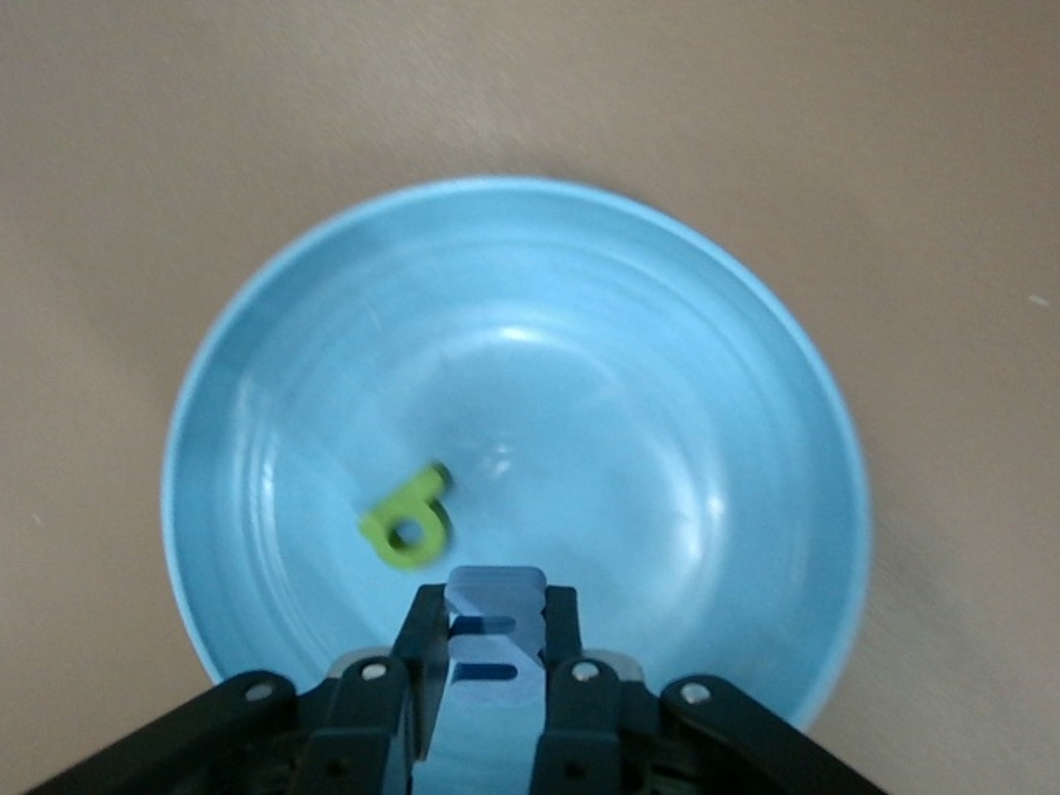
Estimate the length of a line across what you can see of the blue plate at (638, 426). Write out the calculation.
Physical span ≈ 18.8 cm
Edge pixels: (174, 415), (861, 466)
Apparent span = √((861 − 174)² + (466 − 415)²) = 689 px
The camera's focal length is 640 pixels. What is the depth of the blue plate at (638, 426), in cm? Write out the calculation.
Distance = focal length × physical span / apparent span = 640 × 18.8 / 689 = 17.5 cm
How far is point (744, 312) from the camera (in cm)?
17.1
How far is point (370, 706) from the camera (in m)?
0.107
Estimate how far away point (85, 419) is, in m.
0.211
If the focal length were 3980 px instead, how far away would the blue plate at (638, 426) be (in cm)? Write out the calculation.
Distance = focal length × physical span / apparent span = 3980 × 18.8 / 689 = 108.6 cm
